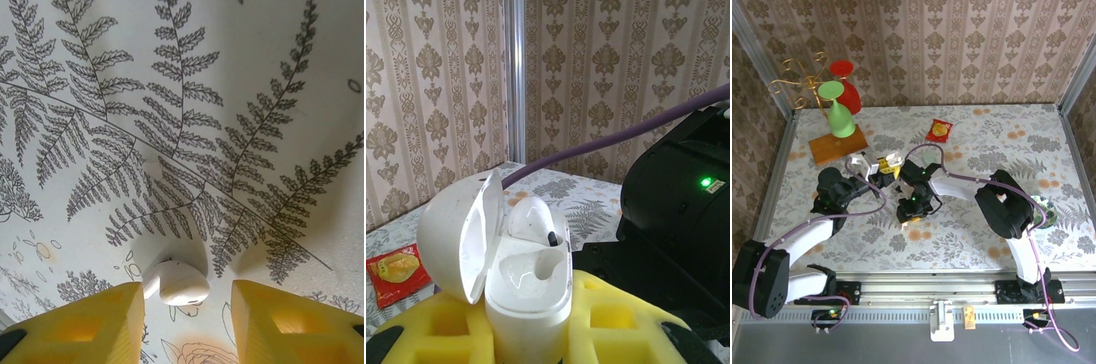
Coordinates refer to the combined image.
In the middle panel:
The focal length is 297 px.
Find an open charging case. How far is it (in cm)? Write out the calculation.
Location: (527, 292)
Edge pixels: (447, 186), (565, 329)
Size in the image = sqrt((565 - 447)^2 + (329 - 186)^2) = 185 px
True size: about 4.5 cm
Depth = focal length * true size / size in the image = 297 * 4.5 / 185 = 7.2 cm
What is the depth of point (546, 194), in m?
0.703
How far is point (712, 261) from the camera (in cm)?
11.0
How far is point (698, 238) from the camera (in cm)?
11.6
